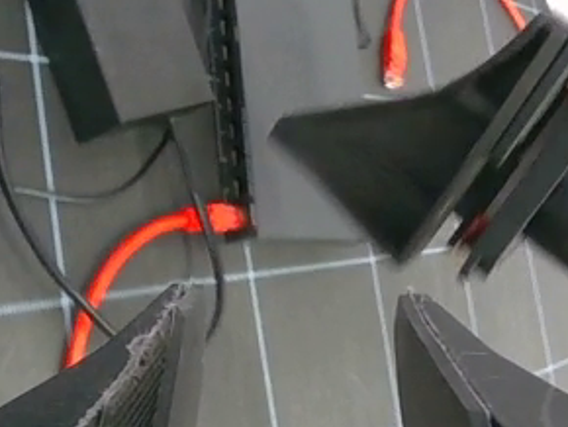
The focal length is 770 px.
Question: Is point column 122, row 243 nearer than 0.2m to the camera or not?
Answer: no

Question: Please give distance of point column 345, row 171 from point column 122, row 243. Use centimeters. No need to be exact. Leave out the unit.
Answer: 12

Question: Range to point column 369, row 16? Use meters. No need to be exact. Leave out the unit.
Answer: 0.53

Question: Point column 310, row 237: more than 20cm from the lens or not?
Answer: yes

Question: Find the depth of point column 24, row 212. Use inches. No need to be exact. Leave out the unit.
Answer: 13

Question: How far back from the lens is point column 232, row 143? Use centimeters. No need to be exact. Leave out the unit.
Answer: 40

